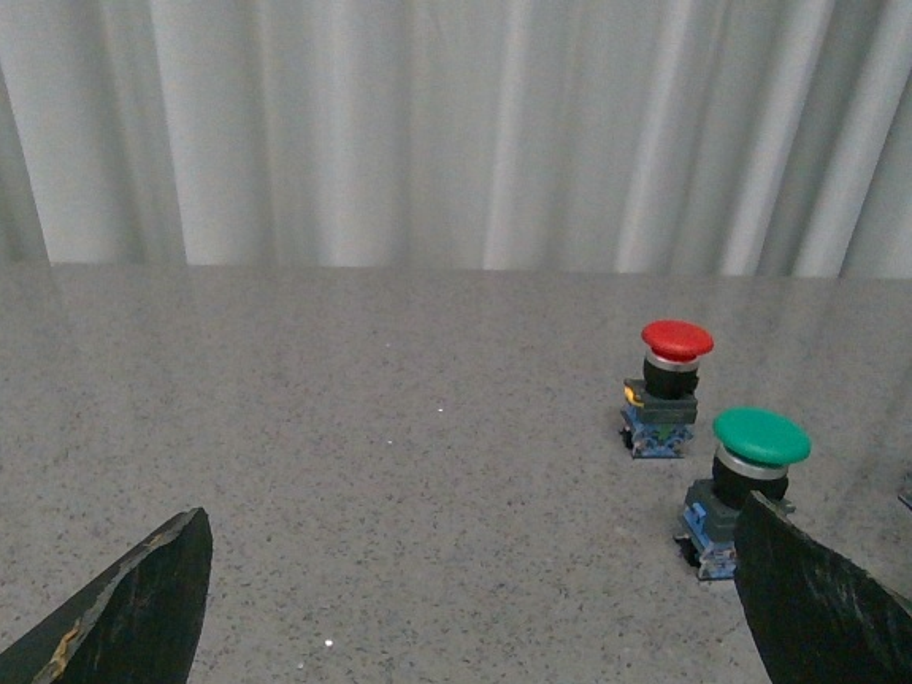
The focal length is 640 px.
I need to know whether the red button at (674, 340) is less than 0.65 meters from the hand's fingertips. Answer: yep
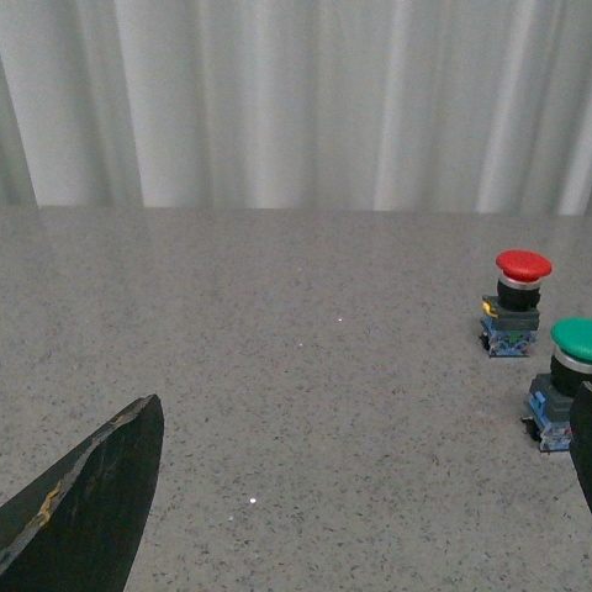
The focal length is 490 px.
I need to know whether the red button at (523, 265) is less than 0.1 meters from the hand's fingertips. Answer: nope
